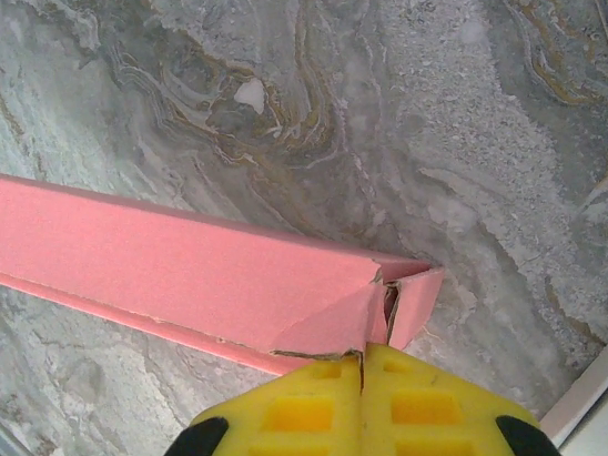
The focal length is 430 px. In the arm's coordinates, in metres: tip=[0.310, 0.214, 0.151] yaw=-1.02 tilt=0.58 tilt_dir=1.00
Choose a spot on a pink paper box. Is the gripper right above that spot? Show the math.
Pink paper box: at (242, 293)
Spot straight below the gripper: (431, 292)
Error right in the image ≈ -0.027 m
Error up in the image ≈ 0.017 m
Image right, in the arm's axes = (cos(yaw), sin(yaw)) = (cos(-1.02), sin(-1.02)) = (0.523, -0.852)
Image up, in the arm's axes = (-sin(yaw), cos(yaw)) = (0.852, 0.523)
Move = error right × image right + error up × image up = -0.027 × (0.523, -0.852) + 0.017 × (0.852, 0.523) = (0.000, 0.032) m
New position = tip + move = (0.310, 0.214) + (0.000, 0.032) = (0.310, 0.246) m
Distance to move = √(0.000² + 0.032²) = 0.032 m
Lined up (within 0.02 m)? 0.032 ≥ 0.02, so no
